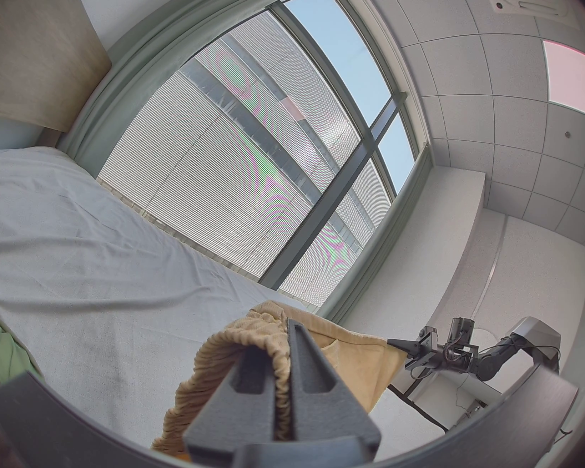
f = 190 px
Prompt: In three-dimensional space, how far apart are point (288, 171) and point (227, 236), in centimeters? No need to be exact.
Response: 64 centimeters

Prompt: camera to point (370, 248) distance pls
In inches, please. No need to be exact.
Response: 73 inches

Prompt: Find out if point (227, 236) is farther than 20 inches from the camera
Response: Yes

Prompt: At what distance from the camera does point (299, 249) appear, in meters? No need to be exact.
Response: 1.44 meters

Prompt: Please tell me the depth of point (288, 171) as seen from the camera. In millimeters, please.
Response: 1315 millimeters

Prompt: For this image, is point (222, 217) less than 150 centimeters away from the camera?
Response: Yes

